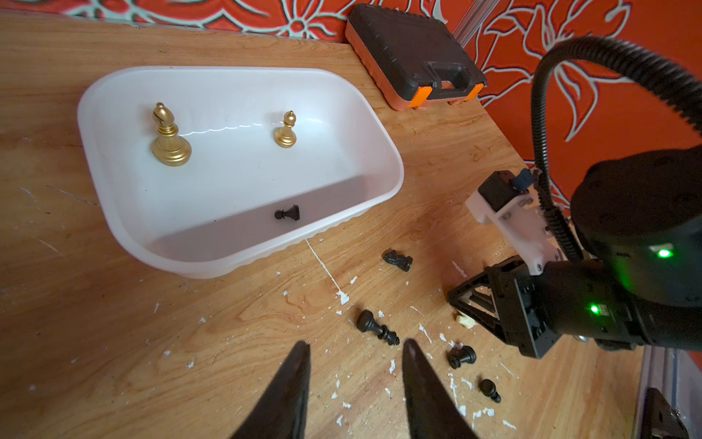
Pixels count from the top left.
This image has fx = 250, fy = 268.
### Is the distance from the camera to the spot at (443, 237) greater than the distance to the spot at (479, 127)? (yes/no)
No

### Is the distance from the camera to the spot at (452, 158) greater than the distance to the spot at (344, 189)? (yes/no)
Yes

### Is the distance from the camera to the spot at (112, 140) greater than the distance to the spot at (97, 381)? (yes/no)
Yes

### Is the spot at (374, 383) in excess of 300 mm from the lens? (yes/no)
No

### Now find how far the spot at (97, 381) is from the spot at (479, 127). (in millimeters)
639

